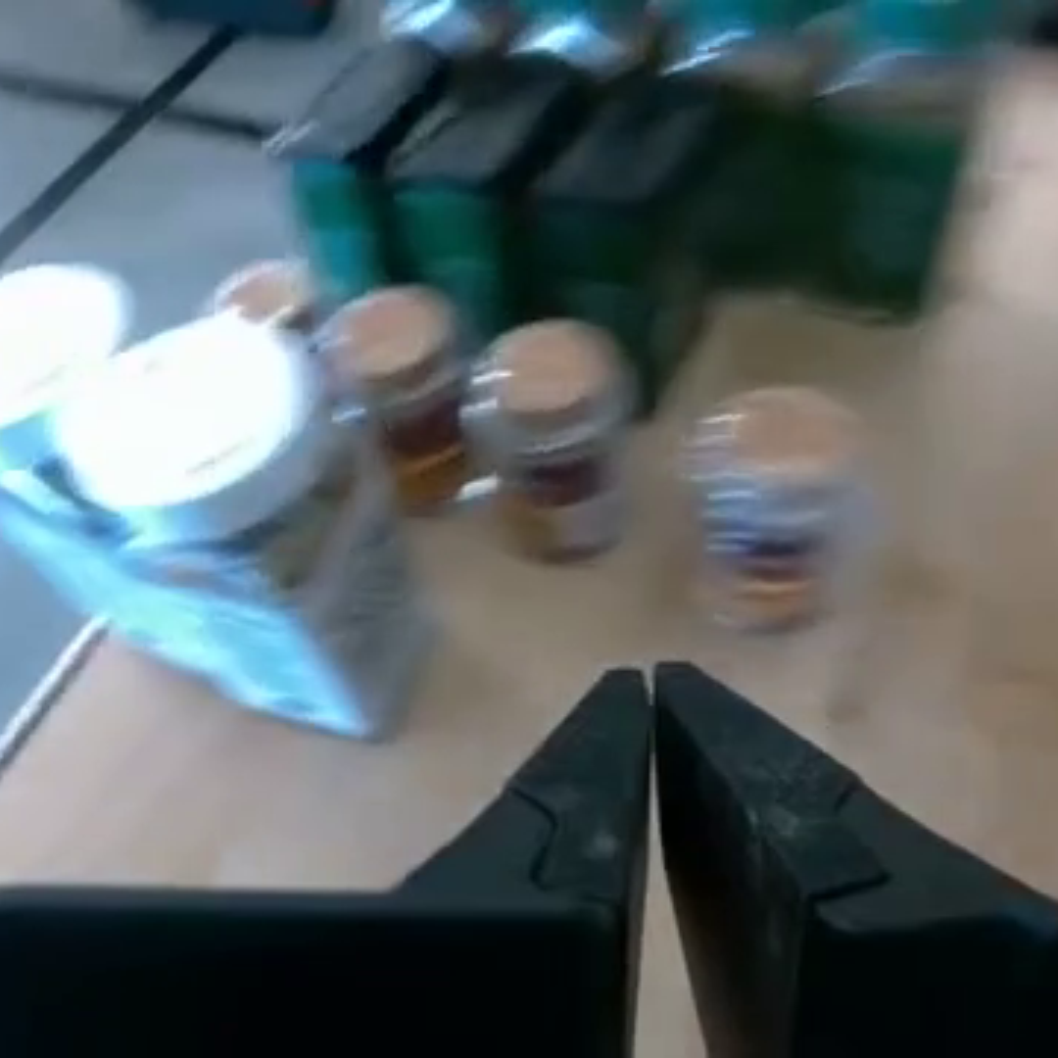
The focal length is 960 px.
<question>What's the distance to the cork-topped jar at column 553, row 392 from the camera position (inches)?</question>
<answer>9.0 inches</answer>
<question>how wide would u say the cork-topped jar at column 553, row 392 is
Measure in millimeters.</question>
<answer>37 millimeters</answer>
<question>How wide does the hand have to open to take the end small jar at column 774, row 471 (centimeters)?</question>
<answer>3.9 centimeters</answer>
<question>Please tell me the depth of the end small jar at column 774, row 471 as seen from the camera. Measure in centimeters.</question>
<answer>20.9 centimeters</answer>
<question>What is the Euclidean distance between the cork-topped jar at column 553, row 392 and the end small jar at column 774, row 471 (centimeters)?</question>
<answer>5.6 centimeters</answer>
